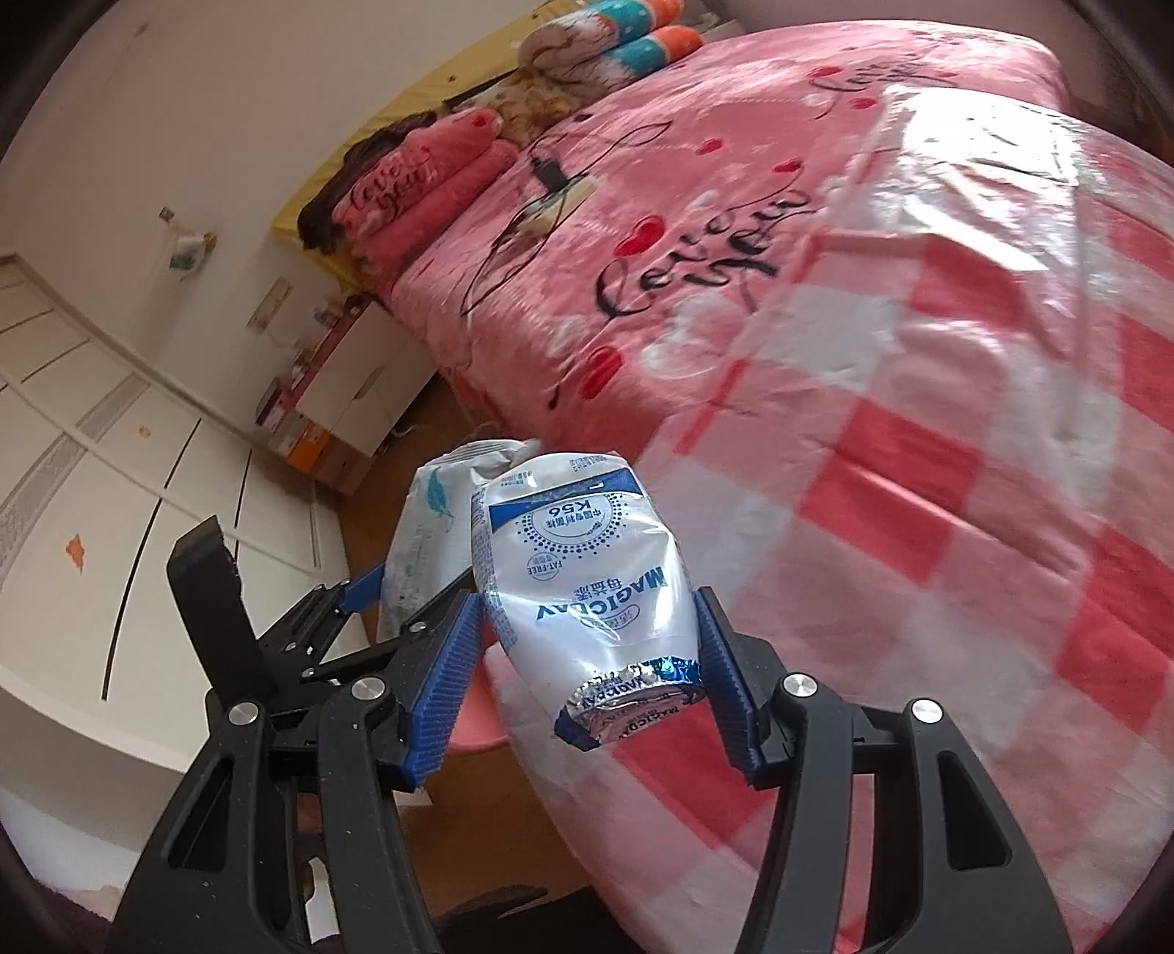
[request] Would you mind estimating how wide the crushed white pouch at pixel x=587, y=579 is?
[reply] About 50 millimeters.
